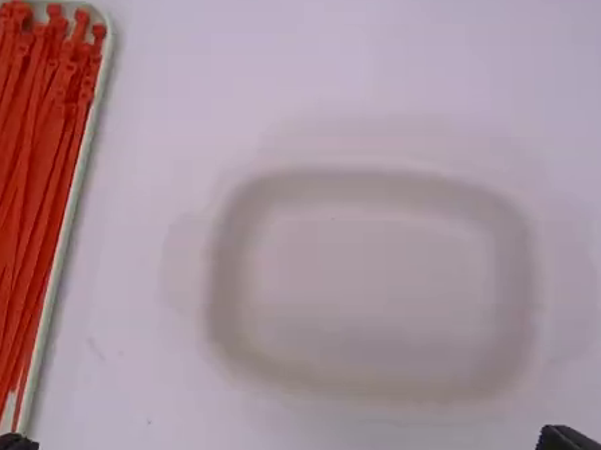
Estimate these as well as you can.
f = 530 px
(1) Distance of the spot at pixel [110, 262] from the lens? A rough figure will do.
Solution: ~35 centimetres
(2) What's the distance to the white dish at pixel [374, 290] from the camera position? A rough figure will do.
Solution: ~33 centimetres
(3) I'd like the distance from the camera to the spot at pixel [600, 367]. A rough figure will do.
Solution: ~31 centimetres
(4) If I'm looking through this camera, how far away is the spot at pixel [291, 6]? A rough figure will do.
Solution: ~39 centimetres
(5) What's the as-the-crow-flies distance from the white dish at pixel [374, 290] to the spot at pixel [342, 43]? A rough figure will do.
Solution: ~18 centimetres
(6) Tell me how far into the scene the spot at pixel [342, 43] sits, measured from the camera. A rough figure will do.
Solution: ~38 centimetres
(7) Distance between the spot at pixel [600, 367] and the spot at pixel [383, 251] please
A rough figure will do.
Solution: ~14 centimetres
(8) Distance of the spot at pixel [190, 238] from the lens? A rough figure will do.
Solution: ~35 centimetres
